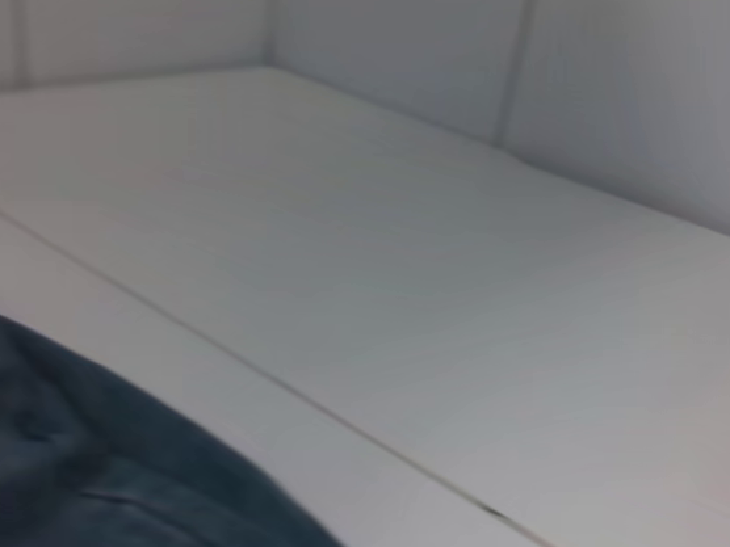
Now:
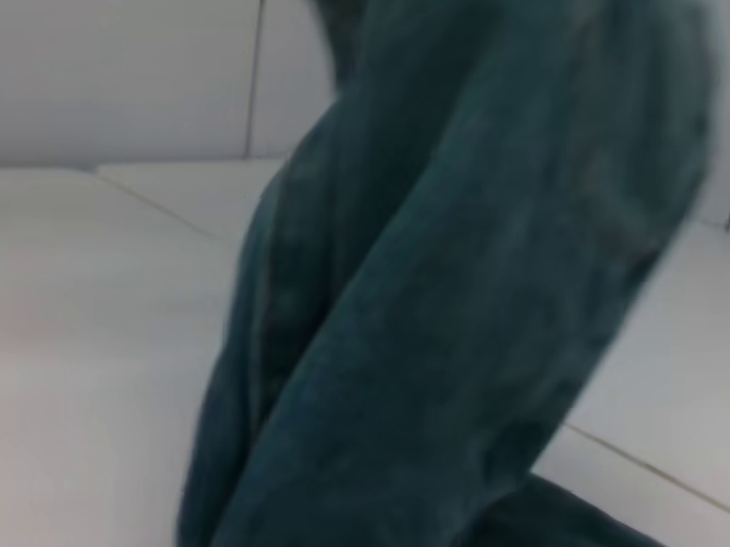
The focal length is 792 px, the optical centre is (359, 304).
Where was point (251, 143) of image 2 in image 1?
[27, 77]
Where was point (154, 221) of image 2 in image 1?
out of view
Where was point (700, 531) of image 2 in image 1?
[332, 458]
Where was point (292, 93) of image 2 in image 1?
[65, 23]
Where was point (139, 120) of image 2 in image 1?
out of view
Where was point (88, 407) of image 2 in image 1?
out of view
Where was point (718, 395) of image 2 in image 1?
[409, 325]
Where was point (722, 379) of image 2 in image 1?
[420, 309]
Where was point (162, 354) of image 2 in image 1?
out of view
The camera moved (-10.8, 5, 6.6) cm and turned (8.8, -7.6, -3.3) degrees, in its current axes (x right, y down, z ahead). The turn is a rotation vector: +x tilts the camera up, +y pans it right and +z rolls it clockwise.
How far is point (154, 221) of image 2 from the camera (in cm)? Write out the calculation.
Match in image 1: out of view, so can't triangulate
Depth by eye ≈ 64.4 cm
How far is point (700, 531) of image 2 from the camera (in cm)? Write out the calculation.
Match in image 1: (332, 458)
Lens distortion: small
Corrected for the turn = (332, 458) rotated by (-8.8, 7.6, 3.3) degrees = (426, 591)
Disparity in x = 426 - 700 = -274 px
Pixels from centre = 426 - 359 = 67 px
Depth = (focal length · move right - pixels from centre · move ahead) / disparity = (792 · (-10.8) - 67 · 6.6) / (-274) = (-8553.6 - 442.2) / (-274) = -8995.8 / (-274) = 32.8 cm
